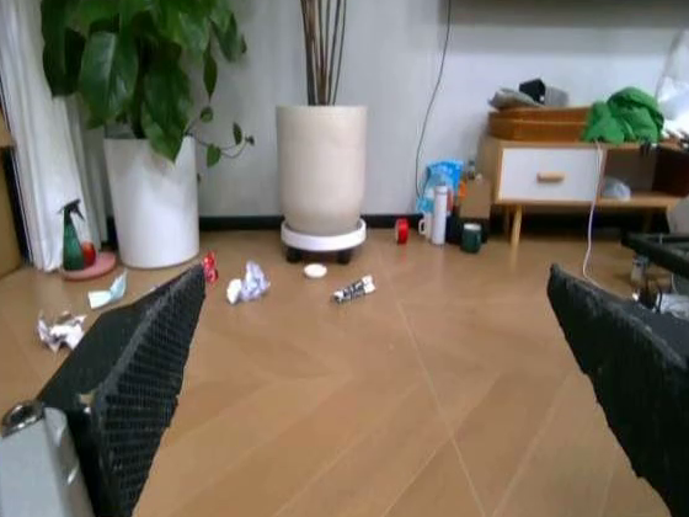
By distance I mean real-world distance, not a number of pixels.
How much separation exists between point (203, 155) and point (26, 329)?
107.9 centimetres

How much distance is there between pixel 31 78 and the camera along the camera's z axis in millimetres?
1481

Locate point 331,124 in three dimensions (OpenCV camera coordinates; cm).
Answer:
(-5.1, -39.4, 158.0)

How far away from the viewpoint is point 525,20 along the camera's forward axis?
205.2 cm

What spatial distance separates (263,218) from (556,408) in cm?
160.3

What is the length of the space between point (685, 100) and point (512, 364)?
1778 mm

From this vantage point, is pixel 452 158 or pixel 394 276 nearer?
pixel 394 276

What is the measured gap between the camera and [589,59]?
6.916 feet

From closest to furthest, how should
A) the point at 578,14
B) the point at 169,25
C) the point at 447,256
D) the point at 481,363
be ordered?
the point at 481,363 → the point at 169,25 → the point at 447,256 → the point at 578,14

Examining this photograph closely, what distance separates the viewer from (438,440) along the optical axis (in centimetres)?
85.9

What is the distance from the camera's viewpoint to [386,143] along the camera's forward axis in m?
2.14

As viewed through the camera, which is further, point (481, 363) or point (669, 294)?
point (669, 294)

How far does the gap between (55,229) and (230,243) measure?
0.73 metres

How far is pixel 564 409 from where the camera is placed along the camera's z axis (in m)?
0.96

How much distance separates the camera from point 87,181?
172.6 cm

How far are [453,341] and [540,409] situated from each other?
302mm

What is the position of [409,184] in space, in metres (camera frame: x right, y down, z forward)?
(0.353, -0.304, 2.193)

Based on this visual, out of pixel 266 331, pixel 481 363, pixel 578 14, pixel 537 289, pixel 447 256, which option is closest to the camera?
pixel 481 363

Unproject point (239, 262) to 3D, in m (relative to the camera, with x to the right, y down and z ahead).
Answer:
(-0.463, 0.015, 1.741)

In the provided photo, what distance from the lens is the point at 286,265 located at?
5.683 ft

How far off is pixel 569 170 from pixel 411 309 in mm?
1062

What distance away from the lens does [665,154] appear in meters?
2.10

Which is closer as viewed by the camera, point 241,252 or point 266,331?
point 266,331
